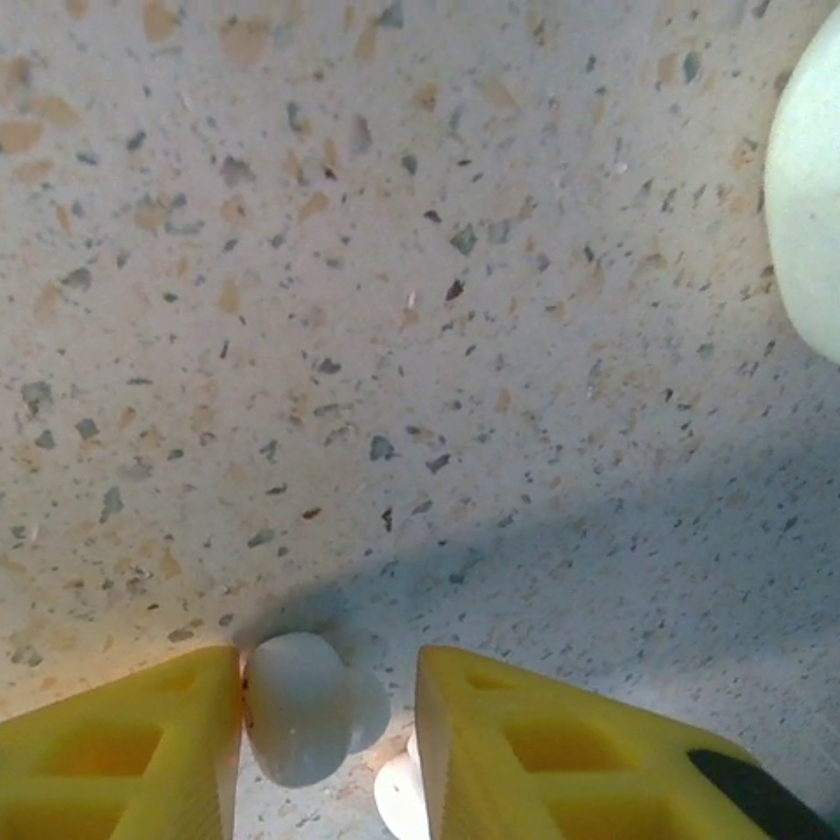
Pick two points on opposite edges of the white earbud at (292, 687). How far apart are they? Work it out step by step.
Real span ≈ 1.8 cm
Opposite edges: (259, 644), (345, 757)
Apparent span = sqrt((345 - 259)^2 + (757 - 644)^2) = 142 px
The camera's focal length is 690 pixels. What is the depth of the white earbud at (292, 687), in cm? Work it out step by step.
Depth = focal length * real span / apparent span = 690 * 1.8 / 142 = 8.7 cm
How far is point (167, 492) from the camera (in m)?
0.075
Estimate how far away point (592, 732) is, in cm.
6.9
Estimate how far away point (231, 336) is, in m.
0.069
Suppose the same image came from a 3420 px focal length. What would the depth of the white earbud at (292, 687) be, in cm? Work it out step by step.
Depth = focal length * real span / apparent span = 3420 * 1.8 / 142 = 43.4 cm
